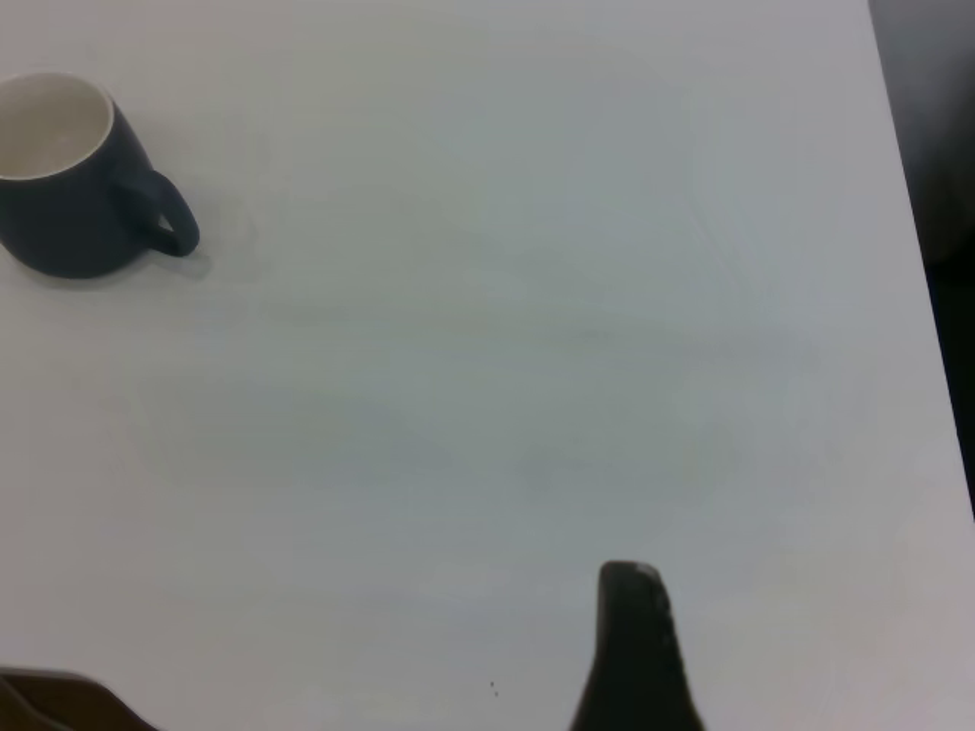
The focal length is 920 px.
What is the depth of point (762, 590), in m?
0.47
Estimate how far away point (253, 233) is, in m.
0.58
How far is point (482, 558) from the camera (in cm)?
48.0
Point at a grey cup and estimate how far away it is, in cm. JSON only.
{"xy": [69, 181], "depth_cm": 48.9}
